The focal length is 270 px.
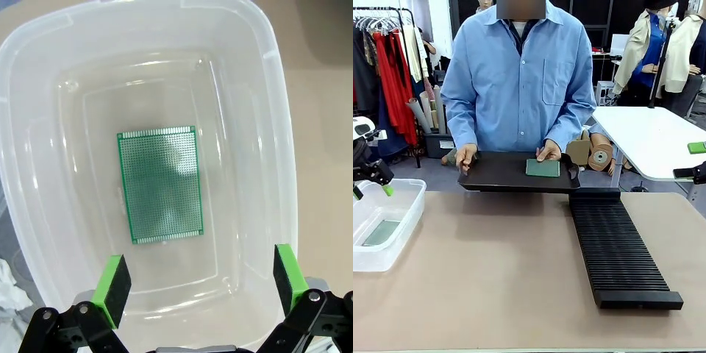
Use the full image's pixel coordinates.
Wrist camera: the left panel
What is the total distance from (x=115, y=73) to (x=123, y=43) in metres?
0.037

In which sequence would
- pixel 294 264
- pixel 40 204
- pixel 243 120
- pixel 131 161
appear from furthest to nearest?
pixel 131 161 > pixel 243 120 > pixel 40 204 > pixel 294 264

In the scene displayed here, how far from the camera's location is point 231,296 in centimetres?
32.1

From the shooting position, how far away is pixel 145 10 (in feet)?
0.551

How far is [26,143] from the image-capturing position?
0.627 ft

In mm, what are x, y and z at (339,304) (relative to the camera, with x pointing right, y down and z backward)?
(68, 54, -88)

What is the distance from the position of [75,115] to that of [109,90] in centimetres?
4.5

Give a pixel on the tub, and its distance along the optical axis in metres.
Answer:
(282, 132), 0.185 metres

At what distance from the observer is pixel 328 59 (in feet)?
0.923

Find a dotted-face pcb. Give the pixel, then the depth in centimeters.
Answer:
[161,184], 28.2 centimeters

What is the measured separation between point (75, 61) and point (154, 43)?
8.3 cm

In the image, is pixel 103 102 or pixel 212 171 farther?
pixel 212 171

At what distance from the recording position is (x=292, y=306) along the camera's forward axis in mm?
99

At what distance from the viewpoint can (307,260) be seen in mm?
328

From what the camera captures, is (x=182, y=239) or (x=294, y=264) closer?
(x=294, y=264)

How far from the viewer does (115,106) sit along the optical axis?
0.264 meters

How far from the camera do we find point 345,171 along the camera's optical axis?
311 mm

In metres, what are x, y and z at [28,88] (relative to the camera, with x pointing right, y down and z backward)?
(-0.125, -0.073, -0.192)

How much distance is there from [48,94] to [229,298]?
0.326 metres
